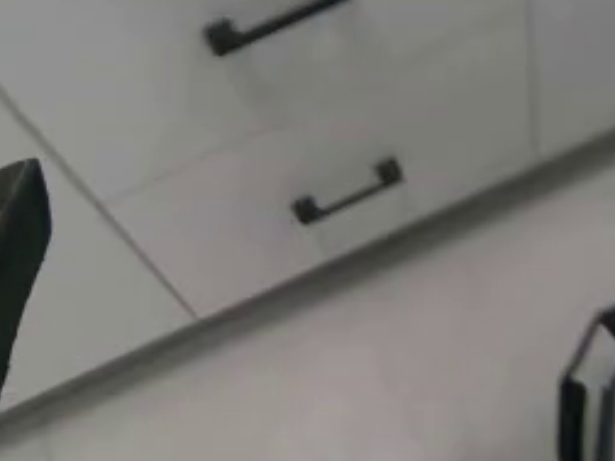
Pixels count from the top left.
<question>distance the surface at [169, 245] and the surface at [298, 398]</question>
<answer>Best guess: 25.5 centimetres.</answer>
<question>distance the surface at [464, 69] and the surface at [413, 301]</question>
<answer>Best guess: 30.1 centimetres.</answer>
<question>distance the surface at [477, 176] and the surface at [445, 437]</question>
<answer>Best guess: 25.9 centimetres.</answer>
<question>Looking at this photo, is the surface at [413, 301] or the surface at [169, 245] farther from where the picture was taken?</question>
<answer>That would be the surface at [413, 301].</answer>
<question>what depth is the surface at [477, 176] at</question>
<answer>Close to 80.2 centimetres.</answer>
